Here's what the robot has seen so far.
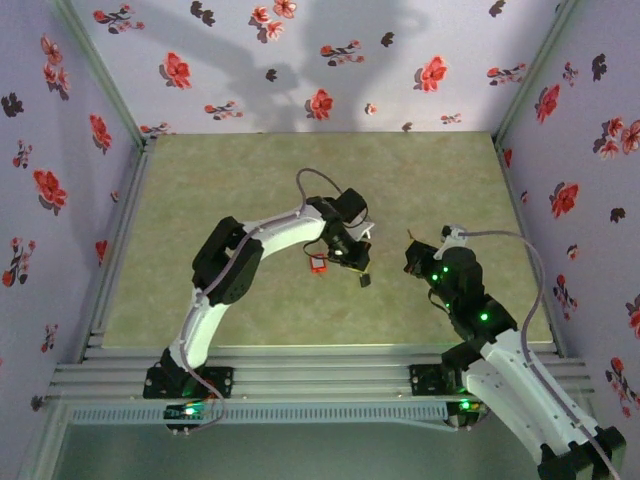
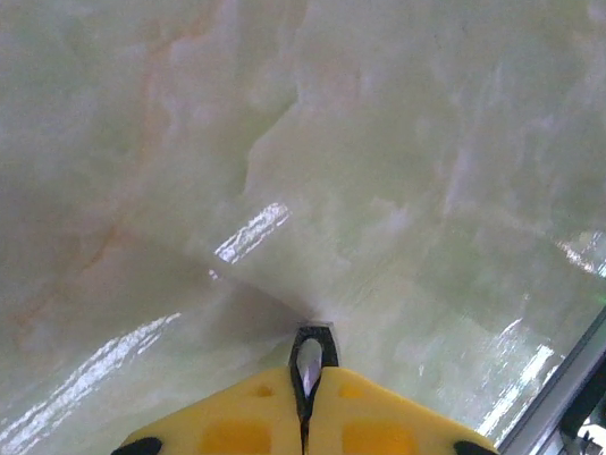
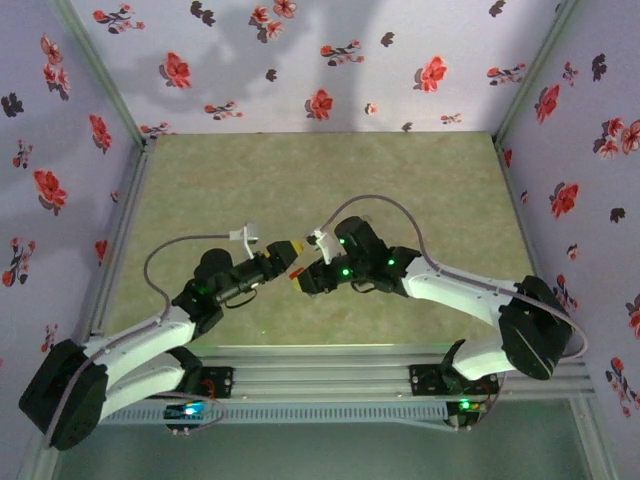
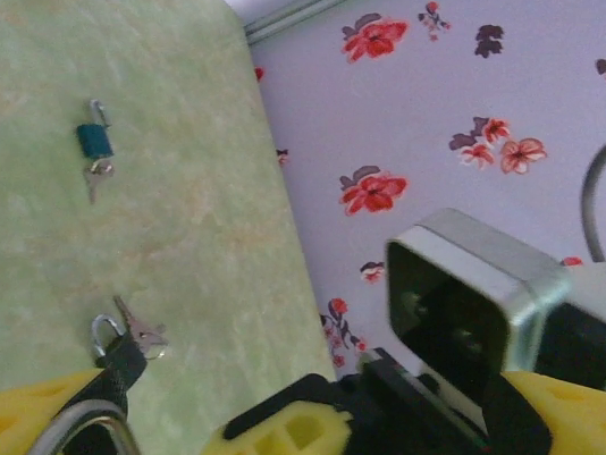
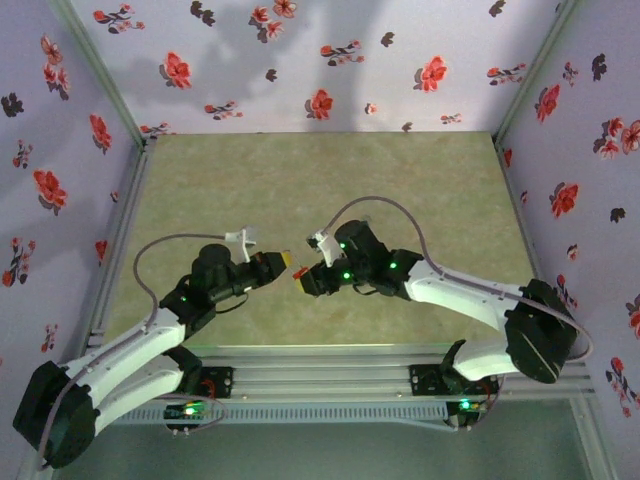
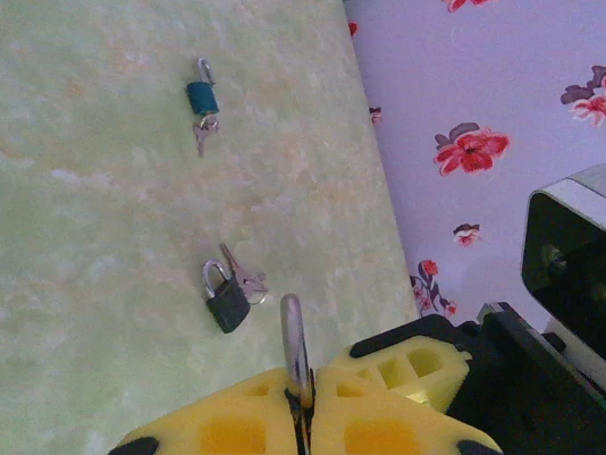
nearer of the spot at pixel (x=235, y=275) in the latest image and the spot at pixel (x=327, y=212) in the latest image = spot at pixel (x=235, y=275) in the latest image
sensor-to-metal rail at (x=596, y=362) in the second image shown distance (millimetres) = 279
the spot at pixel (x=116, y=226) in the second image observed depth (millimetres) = 95
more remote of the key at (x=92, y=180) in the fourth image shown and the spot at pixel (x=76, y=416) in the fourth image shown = key at (x=92, y=180) in the fourth image shown
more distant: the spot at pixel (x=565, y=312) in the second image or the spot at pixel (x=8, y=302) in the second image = spot at pixel (x=565, y=312) in the second image
